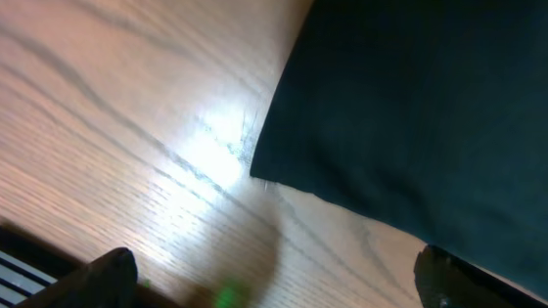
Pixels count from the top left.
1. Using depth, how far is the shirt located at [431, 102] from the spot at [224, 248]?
0.18 m
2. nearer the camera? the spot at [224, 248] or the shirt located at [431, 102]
the shirt located at [431, 102]
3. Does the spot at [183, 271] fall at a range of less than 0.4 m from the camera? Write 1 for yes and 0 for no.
1
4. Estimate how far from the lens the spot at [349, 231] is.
0.24 m
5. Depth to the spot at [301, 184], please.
0.23 m
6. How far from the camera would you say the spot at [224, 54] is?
0.20 m
